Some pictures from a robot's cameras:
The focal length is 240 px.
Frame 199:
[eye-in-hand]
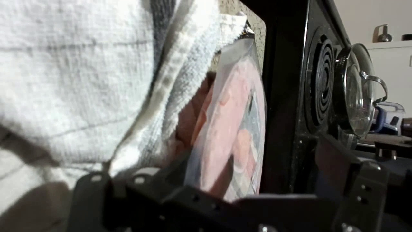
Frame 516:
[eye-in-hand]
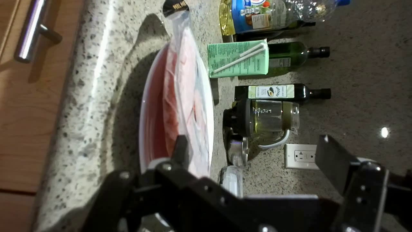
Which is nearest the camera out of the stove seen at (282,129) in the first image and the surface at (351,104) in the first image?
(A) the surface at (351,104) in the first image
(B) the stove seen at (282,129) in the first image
B
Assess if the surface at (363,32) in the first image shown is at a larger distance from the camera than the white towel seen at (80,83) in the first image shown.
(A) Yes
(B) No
A
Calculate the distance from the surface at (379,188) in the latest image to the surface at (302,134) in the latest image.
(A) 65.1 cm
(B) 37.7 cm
A
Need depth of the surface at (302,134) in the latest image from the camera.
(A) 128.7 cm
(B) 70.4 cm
B
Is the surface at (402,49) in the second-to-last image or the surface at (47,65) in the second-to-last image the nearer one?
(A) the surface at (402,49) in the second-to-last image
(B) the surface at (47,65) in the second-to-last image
B
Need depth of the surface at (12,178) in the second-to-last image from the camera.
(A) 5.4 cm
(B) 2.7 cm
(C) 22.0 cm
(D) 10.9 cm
D
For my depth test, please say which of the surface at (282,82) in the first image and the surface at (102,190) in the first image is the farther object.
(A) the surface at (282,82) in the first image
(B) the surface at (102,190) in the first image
A
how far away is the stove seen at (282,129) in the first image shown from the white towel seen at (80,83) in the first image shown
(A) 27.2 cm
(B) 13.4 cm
A
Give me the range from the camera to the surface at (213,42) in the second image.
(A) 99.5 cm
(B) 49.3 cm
B
